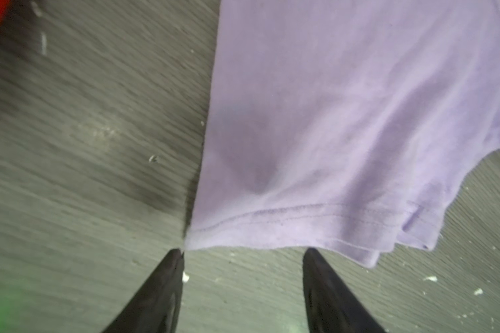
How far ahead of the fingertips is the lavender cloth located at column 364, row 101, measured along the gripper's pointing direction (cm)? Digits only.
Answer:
4.6
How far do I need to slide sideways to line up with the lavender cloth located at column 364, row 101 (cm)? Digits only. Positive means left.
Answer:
-6.4
